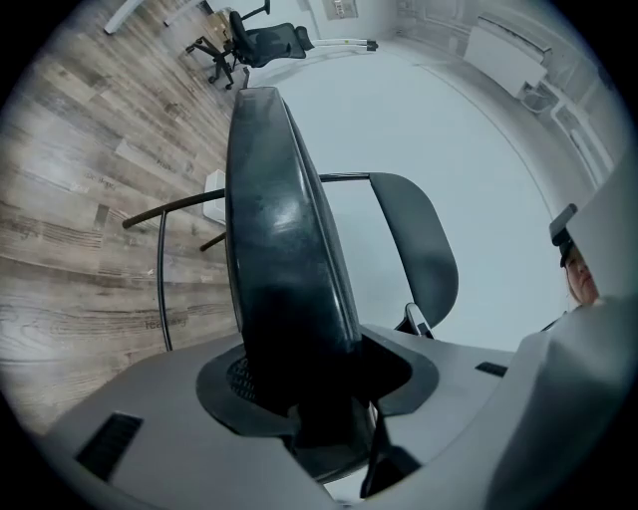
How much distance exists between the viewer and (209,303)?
0.626m

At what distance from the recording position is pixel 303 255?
0.074 metres

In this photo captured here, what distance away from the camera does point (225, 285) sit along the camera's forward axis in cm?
75.1

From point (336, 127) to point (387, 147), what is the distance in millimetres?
385

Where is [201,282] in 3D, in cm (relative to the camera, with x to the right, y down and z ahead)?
(-57.5, 13.9, 61.7)

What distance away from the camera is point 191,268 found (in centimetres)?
58.5

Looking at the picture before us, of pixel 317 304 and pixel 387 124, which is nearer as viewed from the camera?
pixel 317 304

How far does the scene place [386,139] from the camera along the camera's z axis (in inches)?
29.34

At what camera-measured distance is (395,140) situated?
0.731 m

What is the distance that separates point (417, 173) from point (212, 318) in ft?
4.233

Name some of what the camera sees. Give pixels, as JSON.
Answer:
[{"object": "seat", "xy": [284, 249]}, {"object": "black backrest", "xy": [419, 249]}, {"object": "thin metal frame tube", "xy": [160, 260]}, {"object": "office chair", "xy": [264, 40]}]

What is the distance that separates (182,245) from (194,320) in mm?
349

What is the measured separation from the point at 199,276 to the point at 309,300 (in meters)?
0.799

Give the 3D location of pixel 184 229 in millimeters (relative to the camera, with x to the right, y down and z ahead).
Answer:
(-662, -120, 586)

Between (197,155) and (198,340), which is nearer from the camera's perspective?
(198,340)

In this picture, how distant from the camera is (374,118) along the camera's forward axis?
79.3 cm

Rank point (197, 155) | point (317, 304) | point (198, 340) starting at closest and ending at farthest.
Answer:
point (317, 304), point (198, 340), point (197, 155)

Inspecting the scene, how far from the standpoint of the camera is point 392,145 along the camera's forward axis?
730 mm
